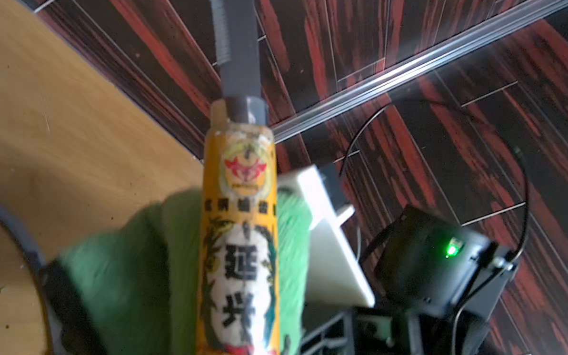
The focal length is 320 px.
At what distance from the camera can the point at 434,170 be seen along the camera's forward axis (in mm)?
744

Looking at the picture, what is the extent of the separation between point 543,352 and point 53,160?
2.622ft

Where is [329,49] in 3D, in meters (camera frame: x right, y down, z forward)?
(0.084, -0.240, 0.690)

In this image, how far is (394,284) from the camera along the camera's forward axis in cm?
22.3

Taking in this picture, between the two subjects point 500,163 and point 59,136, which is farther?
point 500,163

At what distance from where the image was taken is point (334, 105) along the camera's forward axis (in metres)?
0.83

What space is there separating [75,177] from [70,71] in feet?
0.52

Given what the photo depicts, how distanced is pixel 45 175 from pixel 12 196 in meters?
0.05

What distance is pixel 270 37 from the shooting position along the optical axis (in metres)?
0.60

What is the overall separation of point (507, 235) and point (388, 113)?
329mm

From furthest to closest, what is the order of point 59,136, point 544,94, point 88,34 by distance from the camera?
point 544,94, point 88,34, point 59,136

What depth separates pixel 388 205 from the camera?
2.420 feet

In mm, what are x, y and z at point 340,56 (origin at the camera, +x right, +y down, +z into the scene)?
(110, -235, 721)

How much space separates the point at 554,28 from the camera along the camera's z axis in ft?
2.63

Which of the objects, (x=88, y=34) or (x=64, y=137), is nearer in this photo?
(x=64, y=137)

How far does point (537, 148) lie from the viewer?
71.7cm

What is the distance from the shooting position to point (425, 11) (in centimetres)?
70.6

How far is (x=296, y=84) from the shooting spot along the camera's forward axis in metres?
0.74

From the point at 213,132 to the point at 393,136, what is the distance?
2.522 ft

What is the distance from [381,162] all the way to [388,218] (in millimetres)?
122

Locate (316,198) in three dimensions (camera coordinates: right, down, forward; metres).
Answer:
(0.016, 0.011, 0.177)

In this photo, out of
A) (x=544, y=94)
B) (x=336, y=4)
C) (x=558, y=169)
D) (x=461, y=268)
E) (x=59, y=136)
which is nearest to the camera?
(x=461, y=268)

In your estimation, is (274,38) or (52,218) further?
(274,38)
